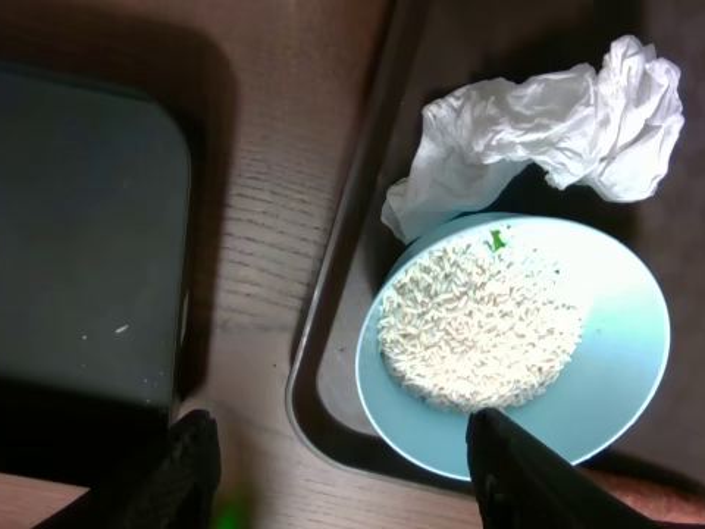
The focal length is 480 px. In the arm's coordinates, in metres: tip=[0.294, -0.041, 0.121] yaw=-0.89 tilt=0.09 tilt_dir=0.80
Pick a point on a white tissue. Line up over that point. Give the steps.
White tissue: pixel (588, 124)
Spot straight below the gripper: (340, 240)
Gap right in the image ~ 0.082 m
Gap up in the image ~ 0.054 m
Image right, in the arm's axes = (cos(yaw), sin(yaw)) = (cos(-0.89), sin(-0.89)) = (0.629, -0.777)
Image up, in the arm's axes = (-sin(yaw), cos(yaw)) = (0.777, 0.629)
Move = gap right * image right + gap up * image up = 0.082 * (0.629, -0.777) + 0.054 * (0.777, 0.629) = (0.094, -0.030) m
Target = tip + move = (0.294, -0.041) + (0.094, -0.030) = (0.388, -0.071) m
Length of the move = sqrt(0.094**2 + (-0.030)**2) = 0.099 m
Already lined up (within 0.02 m)? 0.099 >= 0.02, so no
